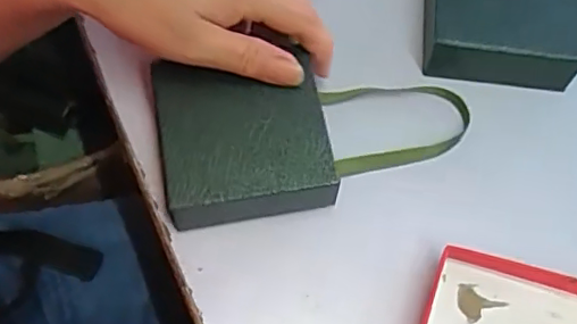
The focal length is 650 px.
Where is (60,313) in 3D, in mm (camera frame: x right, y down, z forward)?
(-170, 113, 484)

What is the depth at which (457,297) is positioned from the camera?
346 mm

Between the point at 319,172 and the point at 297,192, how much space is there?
1.6 centimetres

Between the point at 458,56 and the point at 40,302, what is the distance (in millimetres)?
344

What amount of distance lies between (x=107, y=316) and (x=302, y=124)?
0.248 m

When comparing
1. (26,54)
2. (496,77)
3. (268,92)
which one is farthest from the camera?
(26,54)

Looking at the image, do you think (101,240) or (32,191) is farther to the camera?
(32,191)

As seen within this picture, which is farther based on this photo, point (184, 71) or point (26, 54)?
point (26, 54)

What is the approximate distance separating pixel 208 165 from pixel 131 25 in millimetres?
79

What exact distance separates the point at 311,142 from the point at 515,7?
0.566 ft

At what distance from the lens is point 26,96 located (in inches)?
26.81

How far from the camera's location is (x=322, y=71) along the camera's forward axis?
0.380 m

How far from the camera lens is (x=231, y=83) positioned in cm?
35.8

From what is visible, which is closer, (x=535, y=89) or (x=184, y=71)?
(x=184, y=71)

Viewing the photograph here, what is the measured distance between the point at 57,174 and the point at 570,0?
1.631ft

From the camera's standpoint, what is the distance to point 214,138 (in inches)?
13.64

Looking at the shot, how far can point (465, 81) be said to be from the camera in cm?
41.2

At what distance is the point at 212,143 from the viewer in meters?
0.345

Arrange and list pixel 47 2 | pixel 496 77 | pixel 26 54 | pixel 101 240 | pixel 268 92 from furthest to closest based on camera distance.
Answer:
pixel 26 54, pixel 101 240, pixel 496 77, pixel 268 92, pixel 47 2

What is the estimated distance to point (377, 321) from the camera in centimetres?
34.5

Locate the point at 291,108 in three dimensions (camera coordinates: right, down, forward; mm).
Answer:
(2, -29, 357)

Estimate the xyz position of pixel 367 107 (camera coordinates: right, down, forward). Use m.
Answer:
(0.050, -0.034, 0.408)

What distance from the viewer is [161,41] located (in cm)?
32.5
